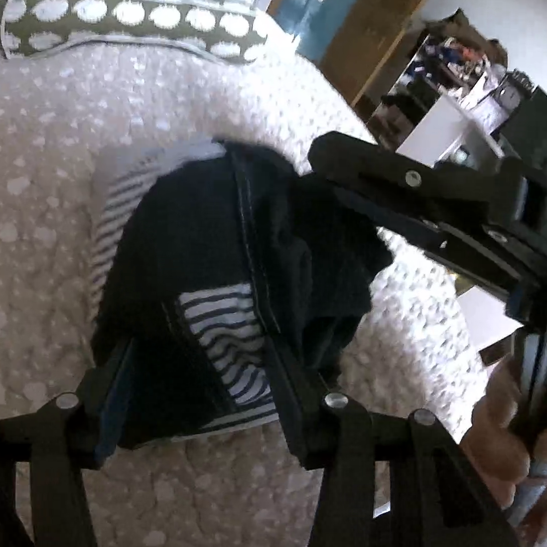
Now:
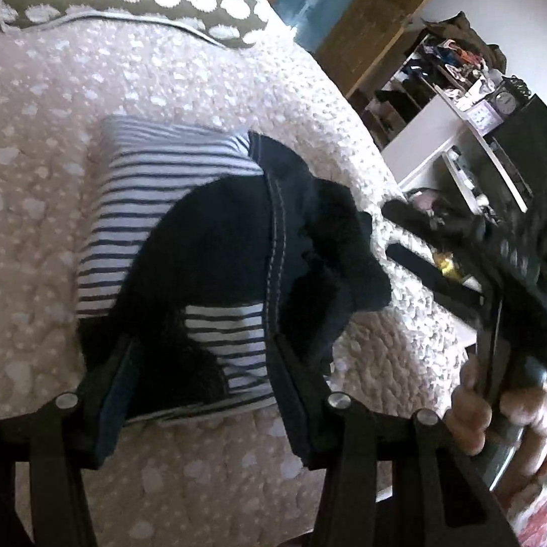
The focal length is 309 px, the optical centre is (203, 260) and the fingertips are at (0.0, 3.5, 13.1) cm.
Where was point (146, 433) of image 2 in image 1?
[159, 449]
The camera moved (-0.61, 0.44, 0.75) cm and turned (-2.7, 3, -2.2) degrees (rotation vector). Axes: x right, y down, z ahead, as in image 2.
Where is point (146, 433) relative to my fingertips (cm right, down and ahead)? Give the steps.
Match in image 1: (159, 449)
Lens distortion: too large to triangulate
Depth ≈ 13.3 cm
Right of the camera ≈ -2.8 cm
Down from the camera ≈ 8.5 cm
Offset = (right, down, depth) − fingertips = (-2.8, 8.5, 13.3) − (0.0, 3.5, 13.1) = (-2.8, 5.0, 0.2) cm
Is that point where the fingertips would close? no
